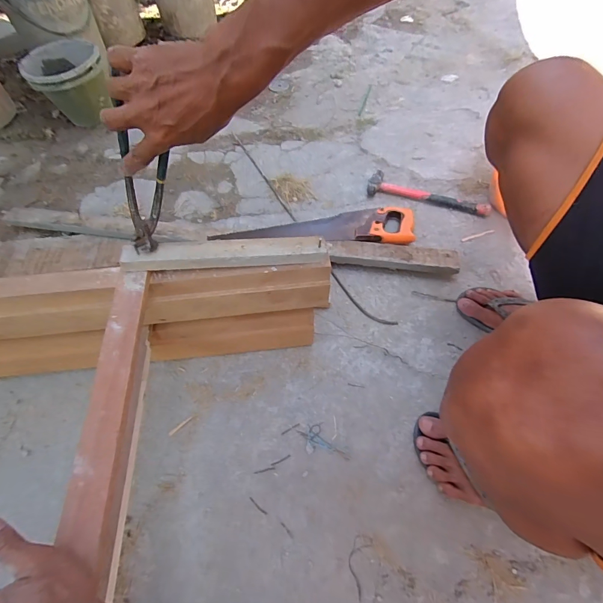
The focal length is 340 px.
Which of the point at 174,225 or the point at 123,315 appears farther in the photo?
the point at 174,225

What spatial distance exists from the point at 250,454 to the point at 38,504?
1.155ft

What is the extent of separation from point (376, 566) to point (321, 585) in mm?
83

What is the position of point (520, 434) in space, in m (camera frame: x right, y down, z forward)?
(0.125, 0.076, 0.200)

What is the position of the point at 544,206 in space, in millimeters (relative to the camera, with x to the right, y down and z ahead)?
(320, -126, 455)

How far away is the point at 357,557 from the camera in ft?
1.68

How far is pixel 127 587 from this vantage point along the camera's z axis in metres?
0.49

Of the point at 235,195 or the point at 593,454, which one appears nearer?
the point at 593,454

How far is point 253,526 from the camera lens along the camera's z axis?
529mm

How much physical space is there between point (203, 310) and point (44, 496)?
0.40 metres

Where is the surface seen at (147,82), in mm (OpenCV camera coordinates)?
(-145, -206, 306)

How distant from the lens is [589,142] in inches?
15.85

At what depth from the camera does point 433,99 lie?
3.934 ft

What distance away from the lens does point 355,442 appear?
23.42 inches

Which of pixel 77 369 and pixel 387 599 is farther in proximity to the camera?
pixel 77 369

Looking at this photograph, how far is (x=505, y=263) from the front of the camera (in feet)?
2.57

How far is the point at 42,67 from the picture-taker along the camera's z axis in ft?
3.29

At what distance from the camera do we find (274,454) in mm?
584

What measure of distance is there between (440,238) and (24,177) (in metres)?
1.17

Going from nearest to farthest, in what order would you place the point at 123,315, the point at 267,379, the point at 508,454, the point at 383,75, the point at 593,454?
the point at 593,454 < the point at 508,454 < the point at 123,315 < the point at 267,379 < the point at 383,75

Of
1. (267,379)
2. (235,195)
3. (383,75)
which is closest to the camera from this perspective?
(267,379)

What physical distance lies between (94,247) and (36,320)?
34.3 cm

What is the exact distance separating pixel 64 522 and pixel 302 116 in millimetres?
1242
